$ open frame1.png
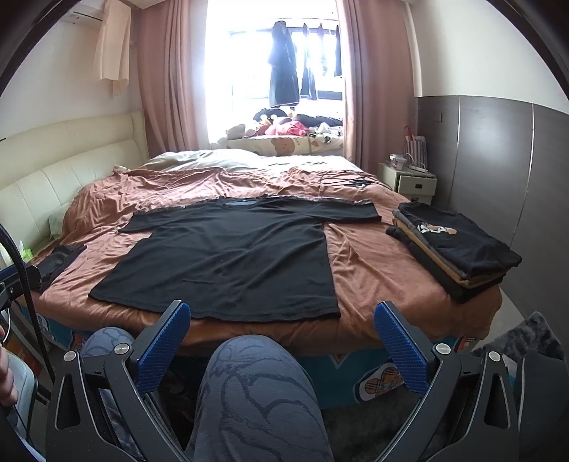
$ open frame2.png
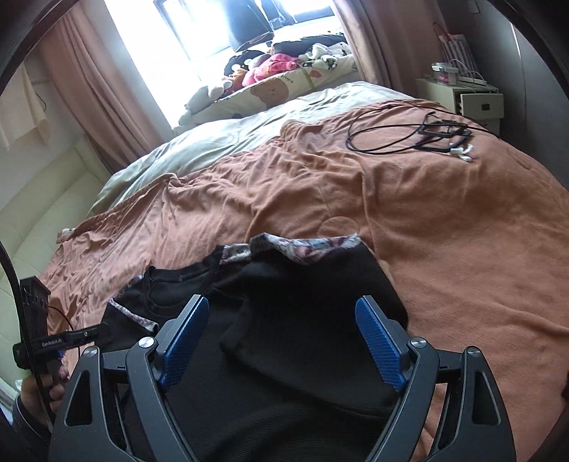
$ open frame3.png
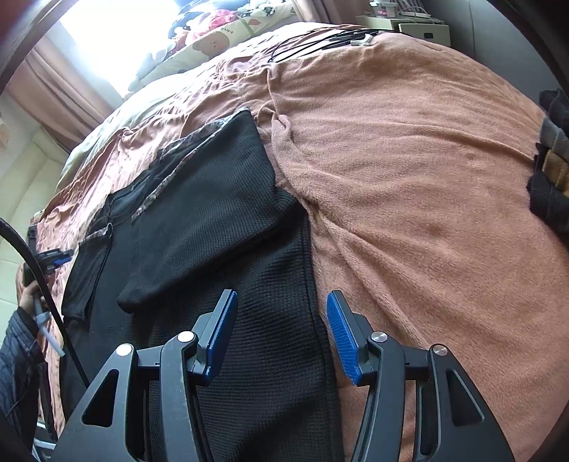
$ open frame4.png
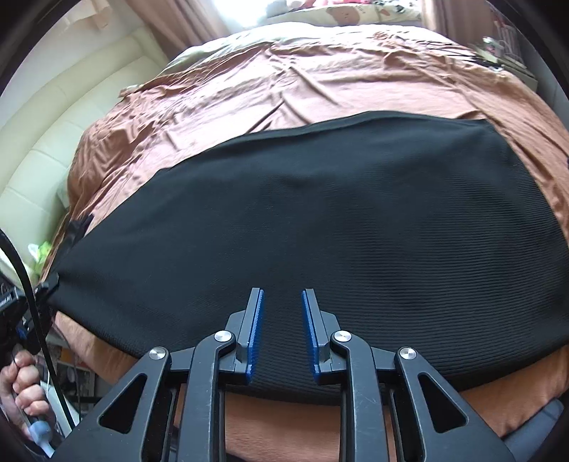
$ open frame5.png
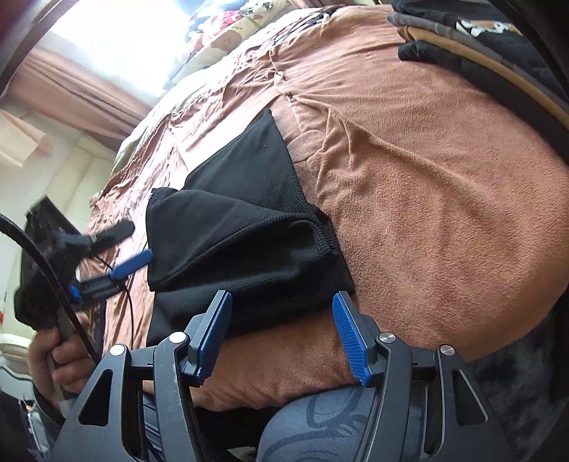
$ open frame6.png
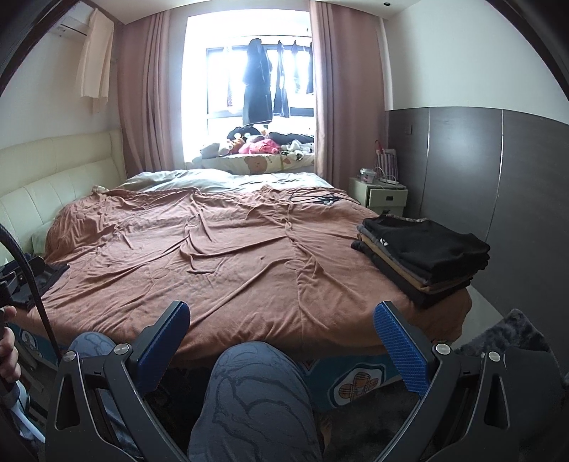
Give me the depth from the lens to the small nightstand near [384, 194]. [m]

About 1.78 m

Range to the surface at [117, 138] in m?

About 1.43 m

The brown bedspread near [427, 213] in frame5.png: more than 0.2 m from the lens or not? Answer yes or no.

No

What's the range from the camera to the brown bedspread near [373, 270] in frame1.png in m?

About 0.47 m

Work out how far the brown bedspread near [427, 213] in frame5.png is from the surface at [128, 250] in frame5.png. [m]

About 0.67 m

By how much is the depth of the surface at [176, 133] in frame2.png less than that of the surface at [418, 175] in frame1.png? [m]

0.28 m

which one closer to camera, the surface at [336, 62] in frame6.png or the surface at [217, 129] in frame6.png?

The surface at [336, 62] in frame6.png

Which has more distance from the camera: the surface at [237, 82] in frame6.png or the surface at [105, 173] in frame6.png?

The surface at [237, 82] in frame6.png

